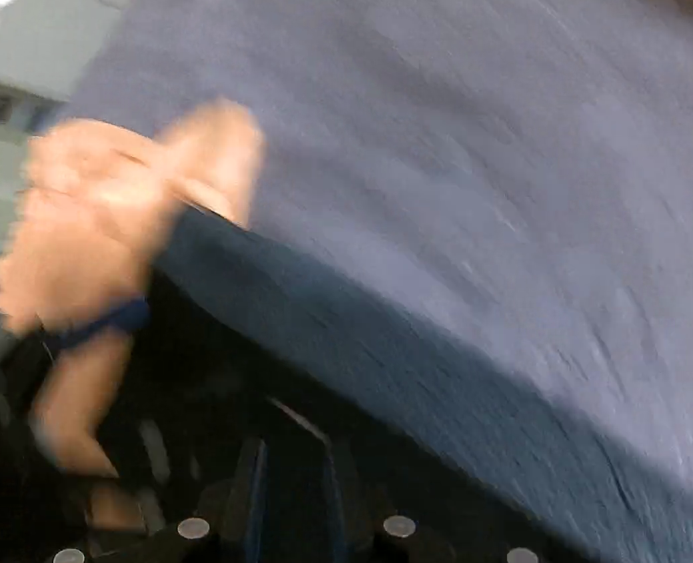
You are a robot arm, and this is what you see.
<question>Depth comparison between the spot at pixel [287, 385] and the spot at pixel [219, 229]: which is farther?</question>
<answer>the spot at pixel [219, 229]</answer>
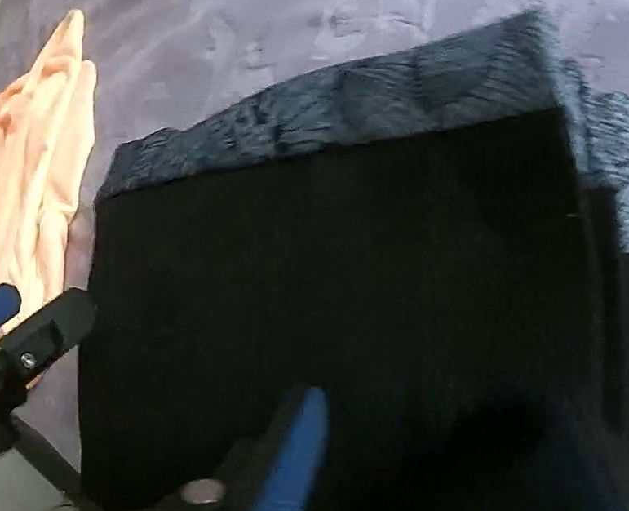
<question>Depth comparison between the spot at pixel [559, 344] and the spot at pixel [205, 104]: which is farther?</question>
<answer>the spot at pixel [205, 104]</answer>
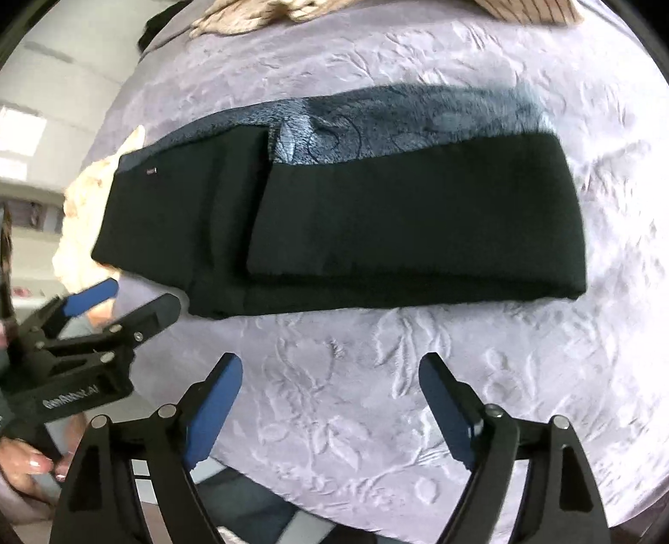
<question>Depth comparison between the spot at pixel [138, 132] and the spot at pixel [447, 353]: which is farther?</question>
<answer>the spot at pixel [138, 132]</answer>
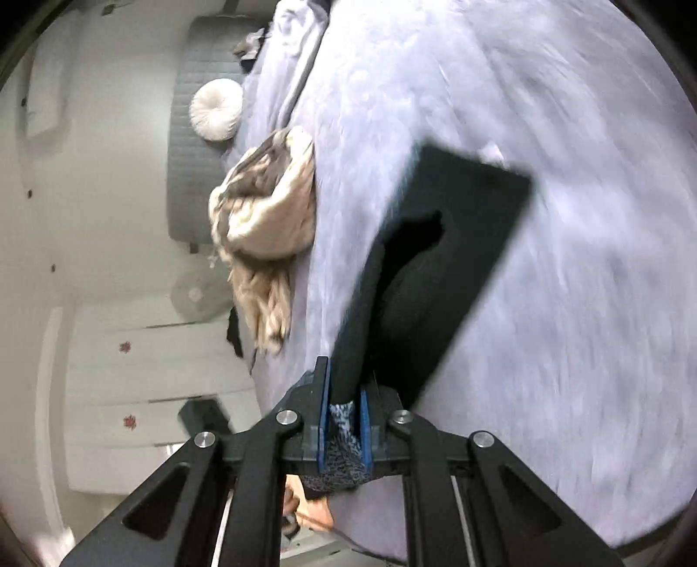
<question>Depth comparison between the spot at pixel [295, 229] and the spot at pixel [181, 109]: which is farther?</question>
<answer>the spot at pixel [181, 109]</answer>
